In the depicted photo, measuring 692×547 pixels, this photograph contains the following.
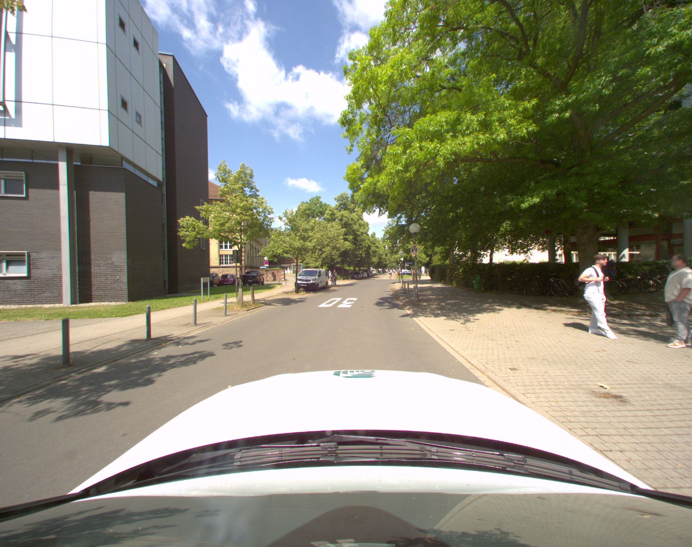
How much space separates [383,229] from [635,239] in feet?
73.5

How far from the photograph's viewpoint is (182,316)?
9.28 m

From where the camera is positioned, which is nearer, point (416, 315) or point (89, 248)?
point (416, 315)

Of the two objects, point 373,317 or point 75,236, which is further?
point 75,236

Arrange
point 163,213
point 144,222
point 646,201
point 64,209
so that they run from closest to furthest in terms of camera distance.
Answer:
point 646,201 < point 64,209 < point 144,222 < point 163,213

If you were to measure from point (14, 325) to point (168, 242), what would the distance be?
12.7 m

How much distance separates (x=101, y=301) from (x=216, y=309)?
765 centimetres

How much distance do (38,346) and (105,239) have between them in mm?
10291

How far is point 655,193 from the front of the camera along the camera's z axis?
725cm

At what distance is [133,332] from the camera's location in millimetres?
6866

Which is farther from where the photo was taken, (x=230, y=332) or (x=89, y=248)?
(x=89, y=248)

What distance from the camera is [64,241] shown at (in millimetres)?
12438

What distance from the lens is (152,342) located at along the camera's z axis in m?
5.85

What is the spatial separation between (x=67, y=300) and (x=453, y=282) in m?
25.8

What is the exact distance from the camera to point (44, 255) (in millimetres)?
12787

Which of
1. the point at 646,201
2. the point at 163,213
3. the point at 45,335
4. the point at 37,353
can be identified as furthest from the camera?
the point at 163,213

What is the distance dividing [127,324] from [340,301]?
8.34 meters

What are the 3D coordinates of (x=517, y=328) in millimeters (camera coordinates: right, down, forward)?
(4108, 1374, 6368)

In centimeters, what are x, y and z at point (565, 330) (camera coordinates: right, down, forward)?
(494, 134, 596)

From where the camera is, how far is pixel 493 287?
16811mm

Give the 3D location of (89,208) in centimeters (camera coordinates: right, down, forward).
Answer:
(-1330, -316, 1317)

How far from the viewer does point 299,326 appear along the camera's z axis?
23.5 feet

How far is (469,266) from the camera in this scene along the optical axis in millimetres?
18247
